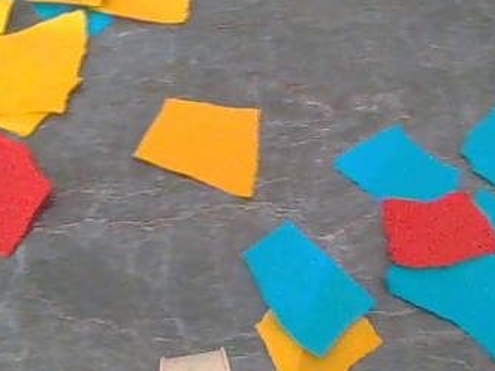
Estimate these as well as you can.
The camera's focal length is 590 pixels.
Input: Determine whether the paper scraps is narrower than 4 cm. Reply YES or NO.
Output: NO
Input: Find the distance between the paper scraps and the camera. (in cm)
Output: Approx. 29.5 cm
